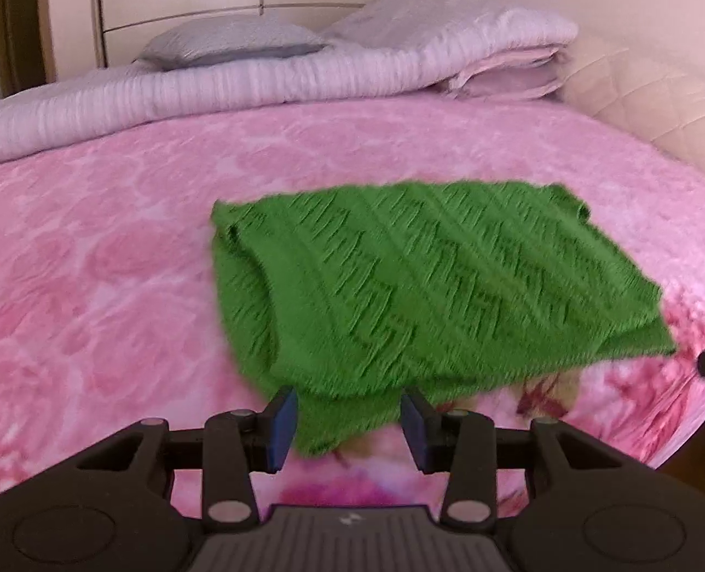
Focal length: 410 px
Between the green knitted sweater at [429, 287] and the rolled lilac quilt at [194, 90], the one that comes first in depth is the green knitted sweater.
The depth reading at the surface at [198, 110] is 753 millimeters.
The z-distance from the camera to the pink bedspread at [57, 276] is 335 millimeters.
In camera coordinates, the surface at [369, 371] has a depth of 236 millimeters.
